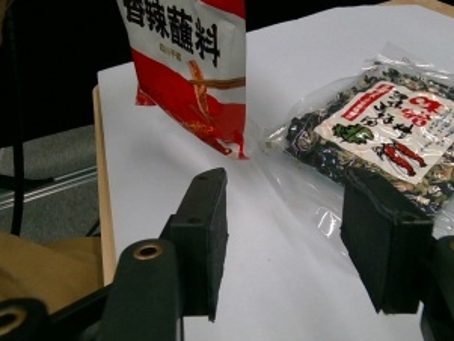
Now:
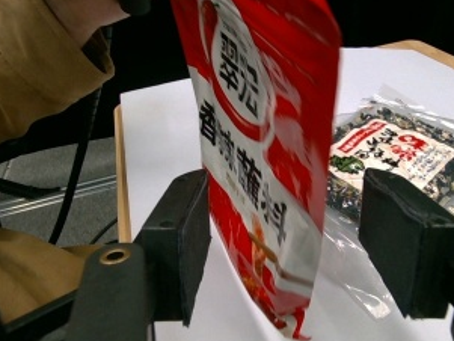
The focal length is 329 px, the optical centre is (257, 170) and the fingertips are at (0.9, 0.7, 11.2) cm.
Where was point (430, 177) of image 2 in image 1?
[449, 142]
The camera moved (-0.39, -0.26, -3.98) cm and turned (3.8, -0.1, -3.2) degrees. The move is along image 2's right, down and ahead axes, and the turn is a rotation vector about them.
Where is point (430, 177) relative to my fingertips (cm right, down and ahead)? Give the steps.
Same point in image 1: (449, 142)
Lens distortion: small
Without the rotation = (449, 142) rotated by (-3.8, 0.1, 3.2) degrees = (450, 175)
Shift in x = 450 − 430 = 20 px
Pixels from centre = 450 − 257 = 193 px
Depth = (focal length × move right − pixels from centre × move ahead) ÷ shift = (329 × (-0.39) − 193 × (-3.98)) ÷ 20 = (-128.31 − (-768.14)) ÷ 20 = 639.83 ÷ 20 = 32.0 cm
Right of the camera ≈ 17.0 cm
Down from the camera ≈ 0.6 cm
From the fingertips = (right, down, depth) − fingertips = (17.0, 0.6, 32.0) − (0.9, 0.7, 11.2) = (16.1, -0.1, 20.8) cm
If I closed now, would that point be between the fingertips? no
